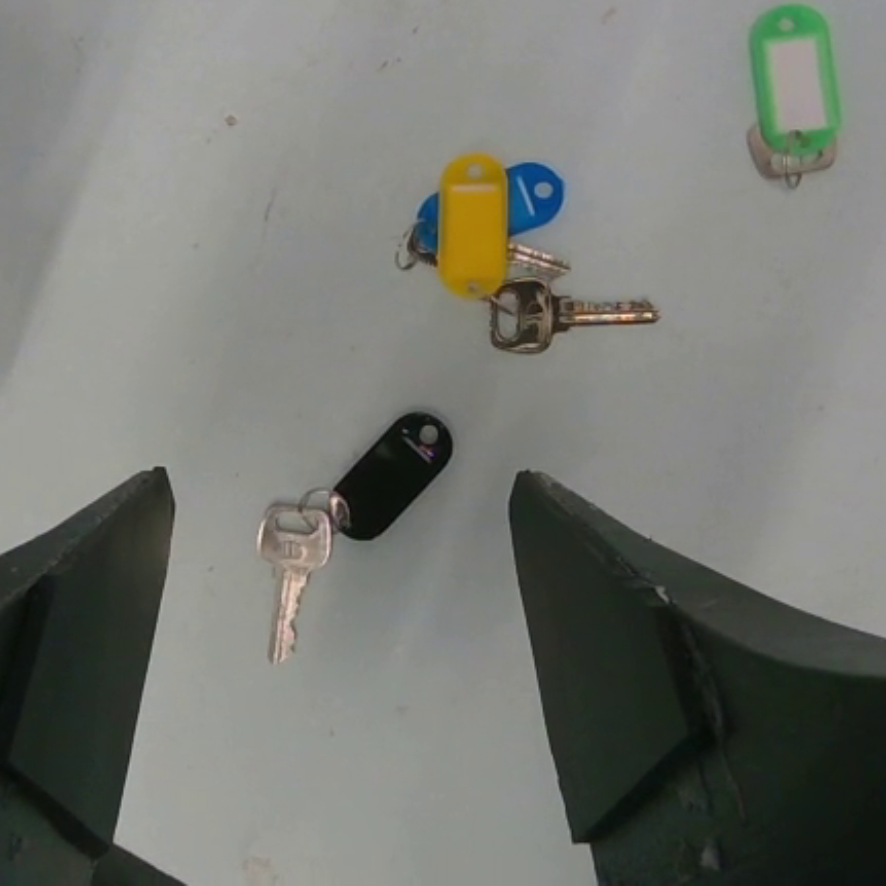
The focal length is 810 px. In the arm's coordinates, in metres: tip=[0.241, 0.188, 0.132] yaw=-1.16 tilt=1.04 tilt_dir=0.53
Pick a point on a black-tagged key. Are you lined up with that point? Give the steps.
Black-tagged key: at (412, 453)
Where the gripper would land if lowered straight down: (414, 497)
Gap right in the picture ≈ -0.001 m
Gap up in the picture ≈ 0.013 m
Picture right, in the arm's axes = (cos(yaw), sin(yaw)) = (cos(-1.16), sin(-1.16)) = (0.399, -0.917)
Picture up, in the arm's axes = (-sin(yaw), cos(yaw)) = (0.917, 0.399)
Move = gap right × picture right + gap up × picture up = -0.001 × (0.399, -0.917) + 0.013 × (0.917, 0.399) = (0.012, 0.006) m
New position = tip + move = (0.241, 0.188) + (0.012, 0.006) = (0.253, 0.194) m
Distance to move = √(0.012² + 0.006²) = 0.013 m
Lined up (within 0.02 m)? 0.013 < 0.02, so yes
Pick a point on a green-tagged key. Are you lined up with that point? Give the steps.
Green-tagged key: at (796, 85)
Where the gripper would land if lowered straight down: (414, 497)
Gap right in the picture ≈ 0.122 m
Gap up in the picture ≈ 0.127 m
Picture right, in the arm's axes = (cos(yaw), sin(yaw)) = (cos(-1.16), sin(-1.16)) = (0.399, -0.917)
Picture up, in the arm's axes = (-sin(yaw), cos(yaw)) = (0.917, 0.399)
Move = gap right × picture right + gap up × picture up = 0.122 × (0.399, -0.917) + 0.127 × (0.917, 0.399) = (0.165, -0.061) m
New position = tip + move = (0.241, 0.188) + (0.165, -0.061) = (0.406, 0.127) m
Distance to move = √(0.165² + (-0.061)²) = 0.176 m
Lined up (within 0.02 m)? 0.176 ≥ 0.02, so no
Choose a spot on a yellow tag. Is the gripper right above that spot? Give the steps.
Yellow tag: at (471, 223)
Where the gripper would land if lowered straight down: (414, 497)
Gap right in the picture ≈ 0.020 m
Gap up in the picture ≈ 0.087 m
Picture right, in the arm's axes = (cos(yaw), sin(yaw)) = (cos(-1.16), sin(-1.16)) = (0.399, -0.917)
Picture up, in the arm's axes = (-sin(yaw), cos(yaw)) = (0.917, 0.399)
Move = gap right × picture right + gap up × picture up = 0.020 × (0.399, -0.917) + 0.087 × (0.917, 0.399) = (0.088, 0.016) m
New position = tip + move = (0.241, 0.188) + (0.088, 0.016) = (0.329, 0.204) m
Distance to move = √(0.088² + 0.016²) = 0.089 m
Lined up (within 0.02 m)? 0.089 ≥ 0.02, so no
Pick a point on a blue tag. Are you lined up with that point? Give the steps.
Blue tag: at (535, 198)
Where the gripper would land if lowered straight down: (414, 497)
Gap right in the picture ≈ 0.041 m
Gap up in the picture ≈ 0.096 m
Picture right, in the arm's axes = (cos(yaw), sin(yaw)) = (cos(-1.16), sin(-1.16)) = (0.399, -0.917)
Picture up, in the arm's axes = (-sin(yaw), cos(yaw)) = (0.917, 0.399)
Move = gap right × picture right + gap up × picture up = 0.041 × (0.399, -0.917) + 0.096 × (0.917, 0.399) = (0.104, 0.001) m
New position = tip + move = (0.241, 0.188) + (0.104, 0.001) = (0.345, 0.189) m
Distance to move = √(0.104² + 0.001²) = 0.104 m
Lined up (within 0.02 m)? 0.104 ≥ 0.02, so no
